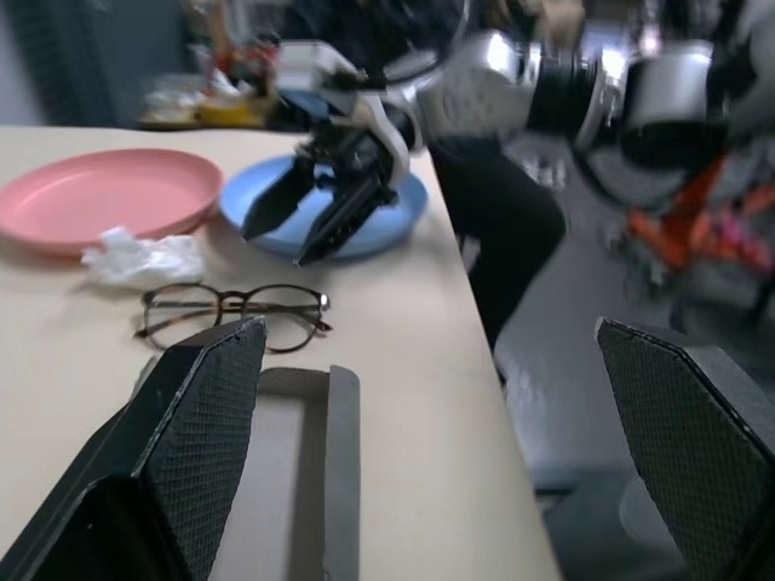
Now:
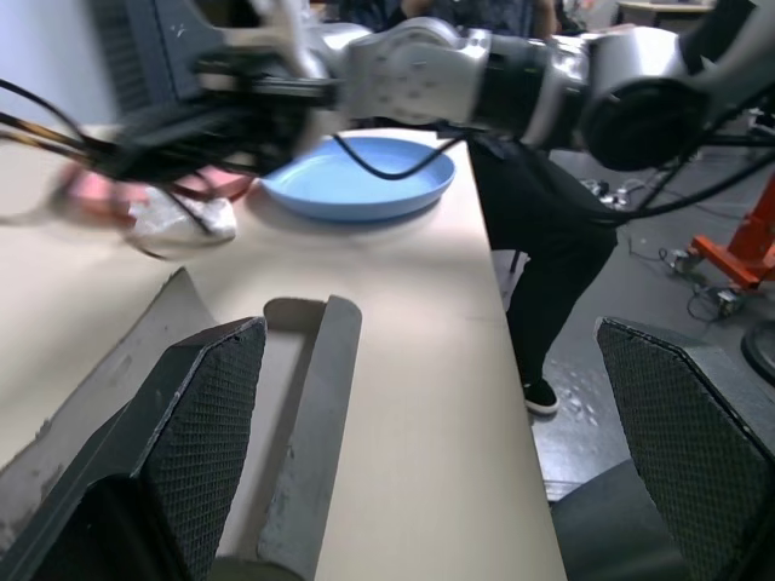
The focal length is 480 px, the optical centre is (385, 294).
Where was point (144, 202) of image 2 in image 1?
[99, 247]
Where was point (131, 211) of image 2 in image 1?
[85, 258]
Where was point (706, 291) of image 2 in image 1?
[638, 272]
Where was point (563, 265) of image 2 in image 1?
[515, 261]
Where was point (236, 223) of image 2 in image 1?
[204, 266]
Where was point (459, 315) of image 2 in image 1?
[449, 370]
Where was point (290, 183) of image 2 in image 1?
hidden
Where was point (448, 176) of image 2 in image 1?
[421, 200]
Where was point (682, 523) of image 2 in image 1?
on the gripper
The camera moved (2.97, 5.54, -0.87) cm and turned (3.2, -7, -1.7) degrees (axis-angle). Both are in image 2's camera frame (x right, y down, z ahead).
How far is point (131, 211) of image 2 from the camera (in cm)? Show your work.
Same point in image 1: (85, 258)
Lens distortion: small
Corrected for the turn = (85, 258) rotated by (-3.2, 7, 1.7) degrees = (163, 279)
Shift in y = 279 − 211 = 68 px
Pixels from centre = 279 − 294 = -15 px
Depth = (focal length × move down − pixels from centre × move ahead) / shift = (480 × 5.54 − (-15) × (-0.87)) / 68 = (2659.2 − 13.05) / 68 = 2646.15 / 68 = 38.9 cm
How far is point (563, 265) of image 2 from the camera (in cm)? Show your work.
Same point in image 1: (515, 261)
Lens distortion: small
Corrected for the turn = (515, 261) rotated by (-3.2, 7, 1.7) degrees = (581, 292)
Shift in y = 292 − 265 = 27 px
Pixels from centre = 292 − 294 = -2 px
Depth = (focal length × move down − pixels from centre × move ahead) / shift = (480 × 5.54 − (-2) × (-0.87)) / 27 = (2659.2 − 1.74) / 27 = 2657.46 / 27 = 98.4 cm
